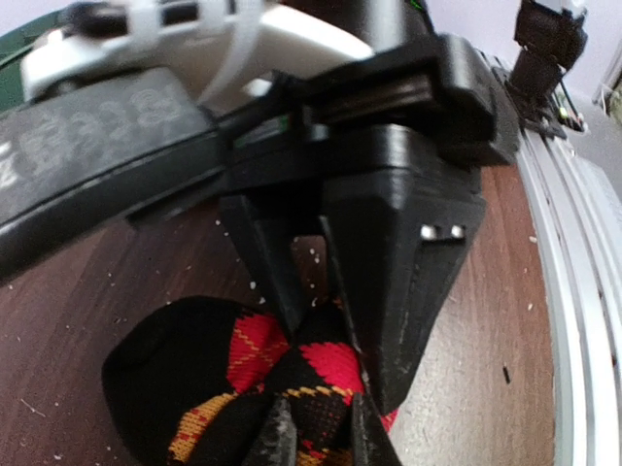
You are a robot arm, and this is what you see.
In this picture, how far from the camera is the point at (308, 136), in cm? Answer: It's about 8 cm away.
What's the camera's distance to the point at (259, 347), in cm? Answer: About 12 cm from the camera.
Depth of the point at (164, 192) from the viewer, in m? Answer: Maybe 0.04 m.
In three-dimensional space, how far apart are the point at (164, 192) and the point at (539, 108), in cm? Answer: I get 44 cm.
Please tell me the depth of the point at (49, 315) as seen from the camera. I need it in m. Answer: Around 0.13 m.
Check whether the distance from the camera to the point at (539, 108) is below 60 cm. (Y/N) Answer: Y
